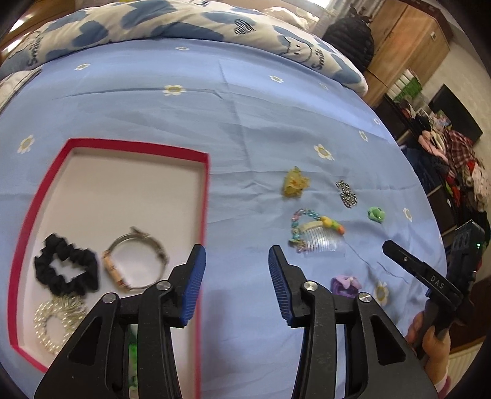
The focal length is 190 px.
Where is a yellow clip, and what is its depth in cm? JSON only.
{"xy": [295, 181], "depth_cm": 25.7}
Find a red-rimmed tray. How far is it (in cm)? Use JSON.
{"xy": [132, 146], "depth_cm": 20.9}
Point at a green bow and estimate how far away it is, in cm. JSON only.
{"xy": [376, 214], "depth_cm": 29.2}
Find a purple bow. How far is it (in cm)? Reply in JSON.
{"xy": [345, 283], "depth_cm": 19.7}
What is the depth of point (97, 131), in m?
0.220
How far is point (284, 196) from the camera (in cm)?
26.3
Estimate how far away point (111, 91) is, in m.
0.269
